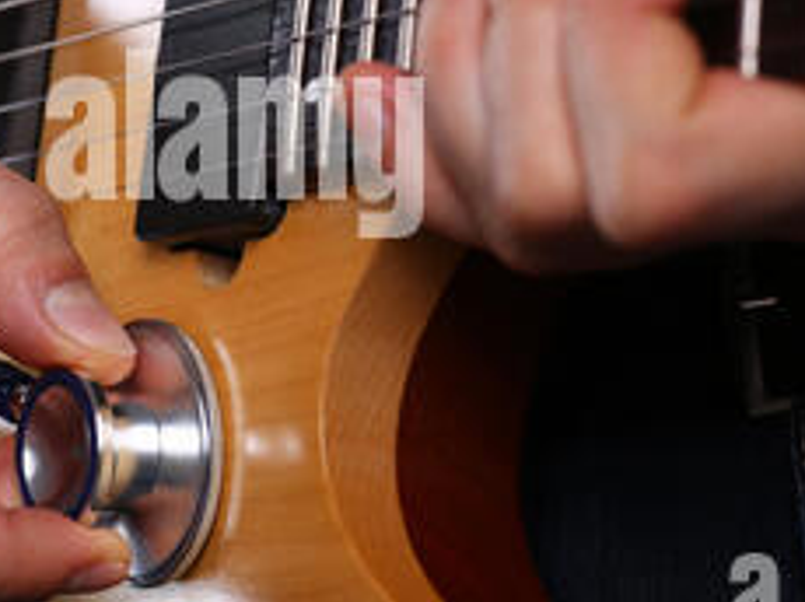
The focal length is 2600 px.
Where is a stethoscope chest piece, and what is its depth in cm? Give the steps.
Location: (131, 453)
Edge pixels: (131, 327), (169, 579)
Apparent size = √((169 − 131)² + (579 − 327)²) = 255 px
True size ≈ 4.6 cm
Distance = focal length × true size / apparent size = 2600 × 4.6 / 255 = 46.9 cm
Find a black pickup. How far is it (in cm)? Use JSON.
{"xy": [229, 33], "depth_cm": 48.4}
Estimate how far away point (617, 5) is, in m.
0.39
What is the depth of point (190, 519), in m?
0.47
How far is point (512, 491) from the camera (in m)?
0.49
